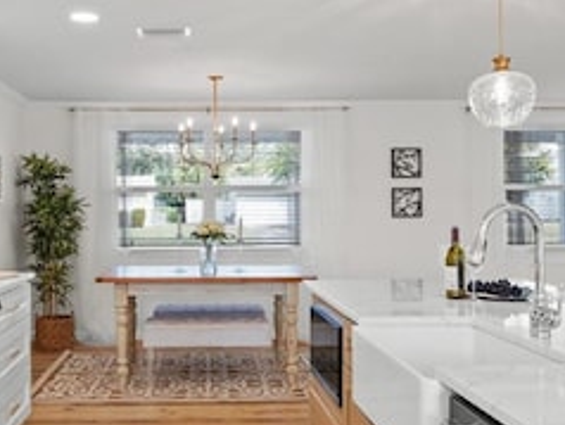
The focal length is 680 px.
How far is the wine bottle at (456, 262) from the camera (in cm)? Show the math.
Opposite edges: (455, 226), (455, 299)
Physical size ≈ 31.5 cm
Size in pixels = 299 - 226 = 73 px
Distance = focal length · physical size / size in pixels = 680 · 31.5 / 73 = 293.4 cm
